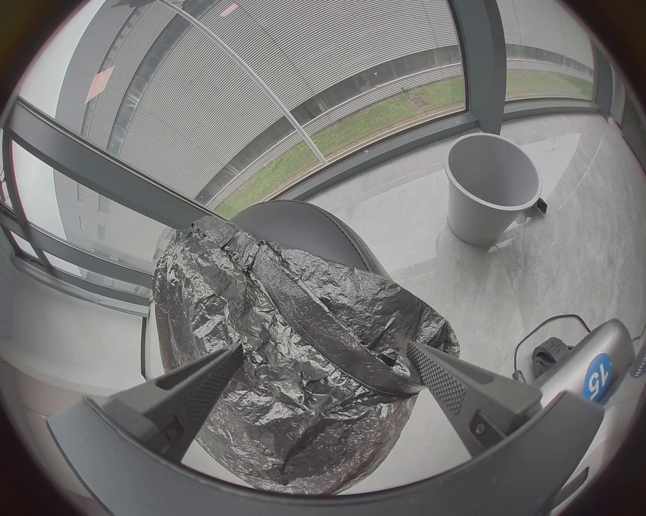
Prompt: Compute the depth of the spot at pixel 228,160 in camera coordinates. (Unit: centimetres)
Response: It's 61 cm away.

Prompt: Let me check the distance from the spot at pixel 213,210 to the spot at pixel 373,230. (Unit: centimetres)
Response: About 81 cm, straight-line.

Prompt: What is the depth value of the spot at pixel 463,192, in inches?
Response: Maybe 10 in.

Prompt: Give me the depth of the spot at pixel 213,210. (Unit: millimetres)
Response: Roughly 821 mm from the viewpoint.

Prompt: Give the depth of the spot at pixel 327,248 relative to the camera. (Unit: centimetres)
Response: It's about 13 cm away.

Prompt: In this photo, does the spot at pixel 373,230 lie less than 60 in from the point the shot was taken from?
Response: Yep.

